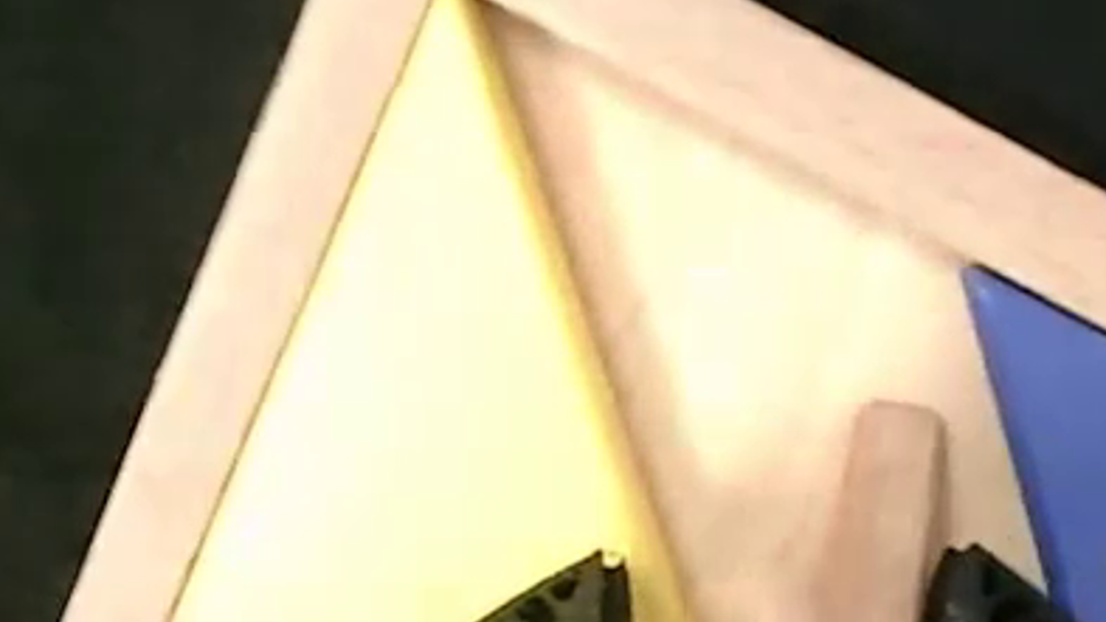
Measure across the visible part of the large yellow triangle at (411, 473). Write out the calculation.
True span ≈ 4.6 cm
Endpoints: (259, 409), (677, 585)
Span in the image = √((677 − 259)² + (585 − 409)²) = 454 px
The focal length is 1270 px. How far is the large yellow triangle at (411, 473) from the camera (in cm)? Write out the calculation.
Depth = focal length × true span ÷ span in the image = 1270 × 4.6 ÷ 454 = 12.9 cm
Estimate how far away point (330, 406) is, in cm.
12.9
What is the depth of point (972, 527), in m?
0.133
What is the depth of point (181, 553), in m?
0.134
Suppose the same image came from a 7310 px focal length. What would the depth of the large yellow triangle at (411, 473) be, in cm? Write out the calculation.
Depth = focal length × true span ÷ span in the image = 7310 × 4.6 ÷ 454 = 74.1 cm
